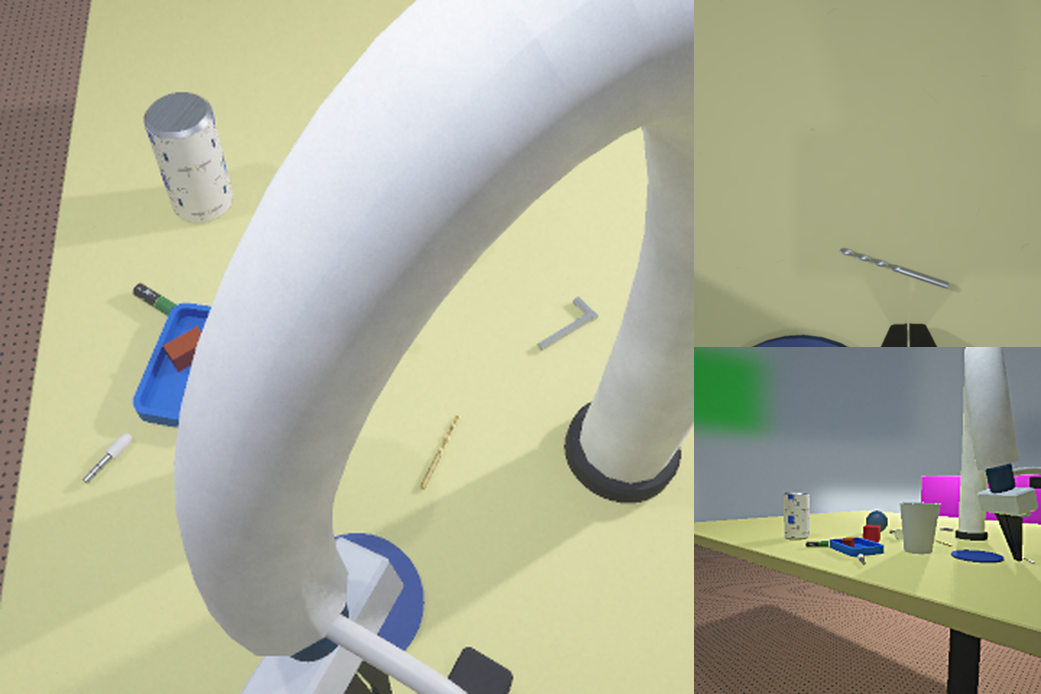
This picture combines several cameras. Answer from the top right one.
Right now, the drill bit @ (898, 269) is 27 mm from the gripper tips.
